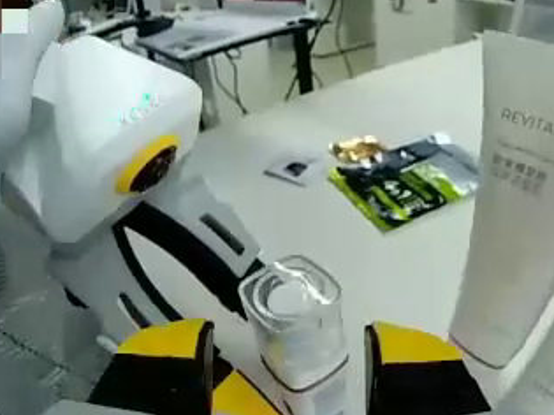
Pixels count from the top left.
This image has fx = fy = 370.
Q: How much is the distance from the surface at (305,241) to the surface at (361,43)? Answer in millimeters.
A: 3891 millimeters
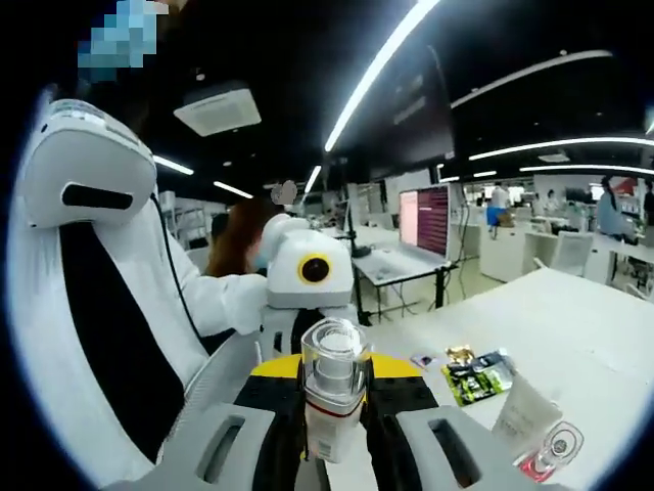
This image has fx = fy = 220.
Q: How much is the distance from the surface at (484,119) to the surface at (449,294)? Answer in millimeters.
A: 3164 millimeters
